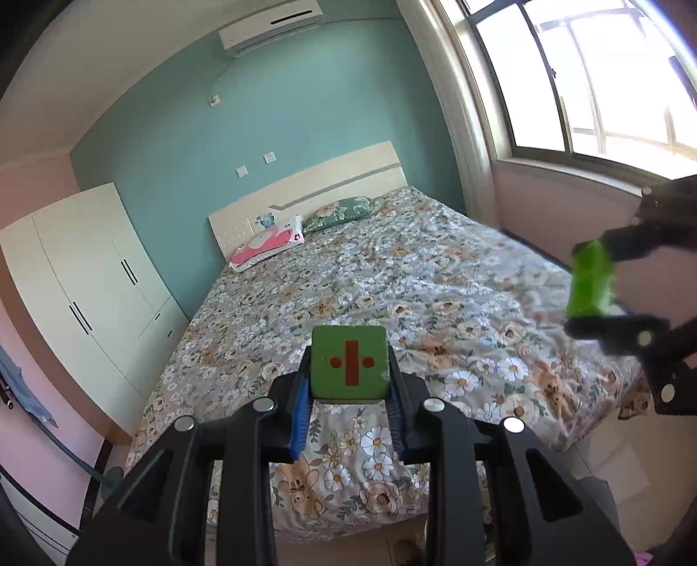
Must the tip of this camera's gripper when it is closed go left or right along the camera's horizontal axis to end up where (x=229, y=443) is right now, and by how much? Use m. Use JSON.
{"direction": "left", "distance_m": 0.032}

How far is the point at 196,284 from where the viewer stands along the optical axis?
2485mm

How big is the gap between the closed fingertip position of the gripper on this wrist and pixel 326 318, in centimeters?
88.5

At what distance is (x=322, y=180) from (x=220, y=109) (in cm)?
120.6

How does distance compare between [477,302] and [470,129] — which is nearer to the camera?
[477,302]

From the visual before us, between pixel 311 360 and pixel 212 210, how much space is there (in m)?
2.566

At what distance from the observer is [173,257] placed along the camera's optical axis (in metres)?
2.318

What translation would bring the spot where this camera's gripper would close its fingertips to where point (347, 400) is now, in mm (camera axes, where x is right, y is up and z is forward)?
(-1, -6, -39)

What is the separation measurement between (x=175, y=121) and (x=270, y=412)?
9.287 ft

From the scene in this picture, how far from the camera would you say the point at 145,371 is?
1747mm

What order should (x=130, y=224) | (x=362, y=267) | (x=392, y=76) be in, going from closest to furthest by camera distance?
1. (x=362, y=267)
2. (x=392, y=76)
3. (x=130, y=224)

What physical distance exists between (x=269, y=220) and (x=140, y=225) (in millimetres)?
1509

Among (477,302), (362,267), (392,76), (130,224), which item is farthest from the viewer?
(130,224)

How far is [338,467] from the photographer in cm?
47.5

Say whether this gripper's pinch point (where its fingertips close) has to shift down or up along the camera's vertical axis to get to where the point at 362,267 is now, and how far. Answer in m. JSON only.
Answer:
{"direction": "up", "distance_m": 0.142}

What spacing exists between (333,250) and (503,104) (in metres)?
1.726

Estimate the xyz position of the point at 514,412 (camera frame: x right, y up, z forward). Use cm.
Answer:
(33.4, -25.2, 42.9)

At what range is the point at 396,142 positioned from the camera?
208.5 cm

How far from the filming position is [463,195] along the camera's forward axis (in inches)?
87.43

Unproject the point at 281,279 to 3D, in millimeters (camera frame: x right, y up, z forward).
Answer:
(-412, 57, 1523)

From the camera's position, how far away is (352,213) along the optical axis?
192.8cm

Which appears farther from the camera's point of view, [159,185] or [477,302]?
[159,185]

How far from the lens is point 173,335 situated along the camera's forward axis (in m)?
2.301

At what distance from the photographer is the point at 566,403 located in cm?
39.1

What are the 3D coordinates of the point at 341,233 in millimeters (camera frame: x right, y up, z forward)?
(-70, 395, 1852)

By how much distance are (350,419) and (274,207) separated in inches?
79.64
